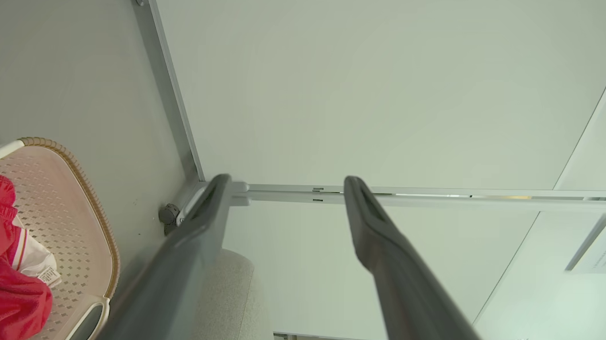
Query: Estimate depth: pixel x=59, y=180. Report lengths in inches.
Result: 14.5
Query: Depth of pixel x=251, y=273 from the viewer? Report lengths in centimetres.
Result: 71.2
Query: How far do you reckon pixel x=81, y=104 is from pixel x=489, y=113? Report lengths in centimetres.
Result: 99.8
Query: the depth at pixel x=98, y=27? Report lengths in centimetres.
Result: 57.2
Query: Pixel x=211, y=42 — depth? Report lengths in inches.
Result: 28.0
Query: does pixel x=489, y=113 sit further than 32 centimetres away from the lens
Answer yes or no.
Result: Yes
